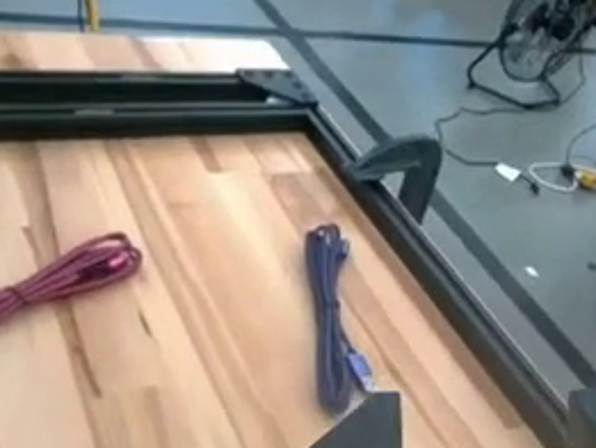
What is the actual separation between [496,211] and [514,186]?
0.686 ft

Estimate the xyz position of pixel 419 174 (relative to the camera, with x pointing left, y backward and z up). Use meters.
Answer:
(-0.109, -0.660, 0.043)

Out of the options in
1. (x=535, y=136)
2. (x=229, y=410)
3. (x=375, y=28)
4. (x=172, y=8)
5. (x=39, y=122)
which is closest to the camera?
(x=229, y=410)

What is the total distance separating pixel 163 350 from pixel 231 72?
14.02 inches

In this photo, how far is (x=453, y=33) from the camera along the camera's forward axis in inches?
142.07

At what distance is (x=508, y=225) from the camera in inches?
90.35

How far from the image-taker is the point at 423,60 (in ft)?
10.65

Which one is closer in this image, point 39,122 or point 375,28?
point 39,122

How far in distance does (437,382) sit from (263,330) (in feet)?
0.39

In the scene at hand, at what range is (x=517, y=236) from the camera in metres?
2.24

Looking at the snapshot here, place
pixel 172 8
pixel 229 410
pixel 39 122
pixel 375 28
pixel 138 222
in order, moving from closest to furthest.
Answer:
pixel 229 410 < pixel 138 222 < pixel 39 122 < pixel 172 8 < pixel 375 28

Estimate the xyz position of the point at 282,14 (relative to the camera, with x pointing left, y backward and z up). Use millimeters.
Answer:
(50, -3319, 887)

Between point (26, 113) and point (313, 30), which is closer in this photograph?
point (26, 113)

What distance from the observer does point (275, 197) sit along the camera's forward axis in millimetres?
610

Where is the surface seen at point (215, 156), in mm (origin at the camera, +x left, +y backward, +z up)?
(64, -642, 54)

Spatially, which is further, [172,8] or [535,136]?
[172,8]

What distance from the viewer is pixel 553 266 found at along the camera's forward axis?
84.54 inches

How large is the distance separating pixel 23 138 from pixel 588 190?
235.4 cm

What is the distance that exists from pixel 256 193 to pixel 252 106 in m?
0.11

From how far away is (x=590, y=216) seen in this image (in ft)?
8.01

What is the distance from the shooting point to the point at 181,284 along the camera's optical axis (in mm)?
506

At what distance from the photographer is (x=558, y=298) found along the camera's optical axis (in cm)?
202.0

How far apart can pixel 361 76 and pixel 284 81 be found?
2.31 meters
